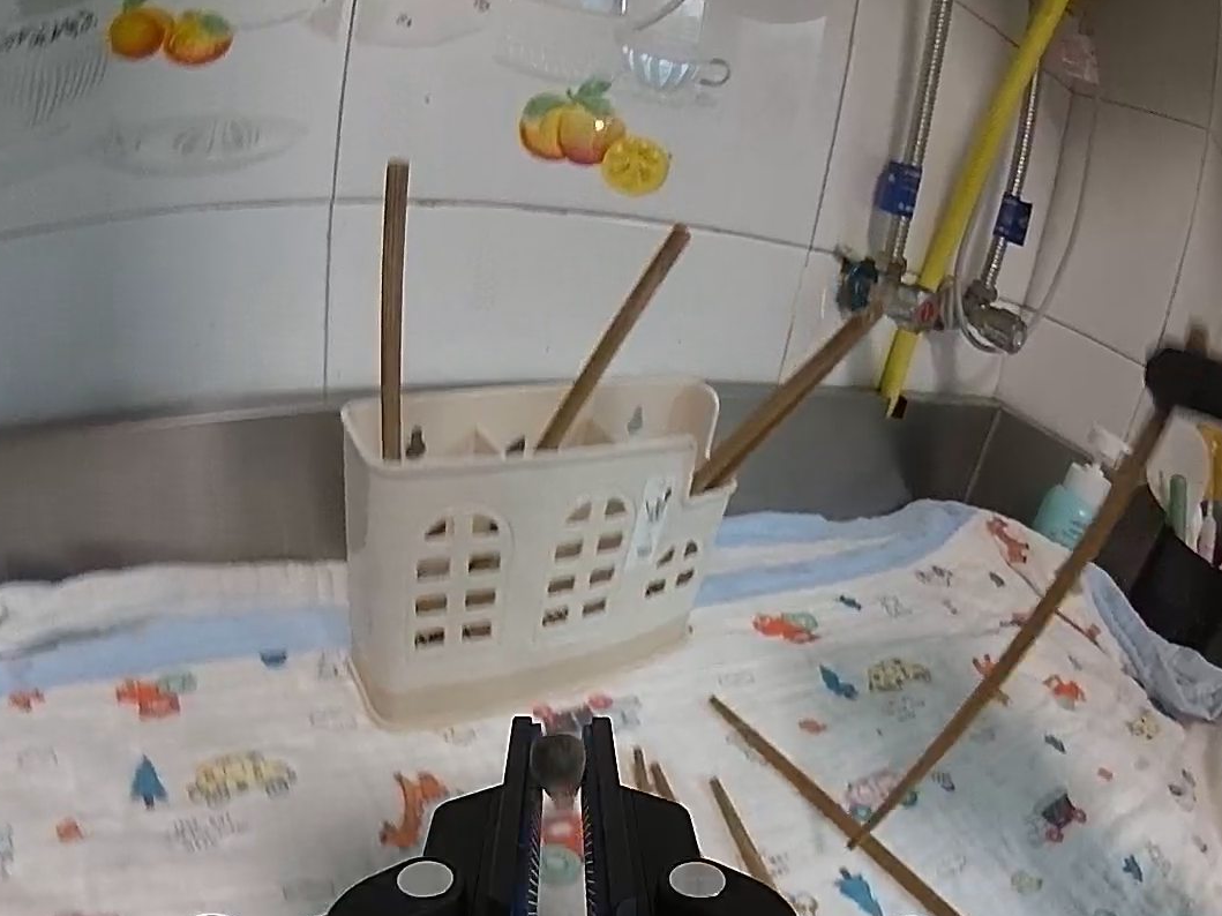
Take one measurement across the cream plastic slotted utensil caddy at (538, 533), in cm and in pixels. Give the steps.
Real span ≈ 15.6 cm
Endpoints: (534, 385), (543, 696)
Span in the image = √((543 - 534)² + (696 - 385)²) = 311 px
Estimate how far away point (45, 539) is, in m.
0.323
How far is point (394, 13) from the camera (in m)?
0.277
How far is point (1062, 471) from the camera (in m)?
0.563
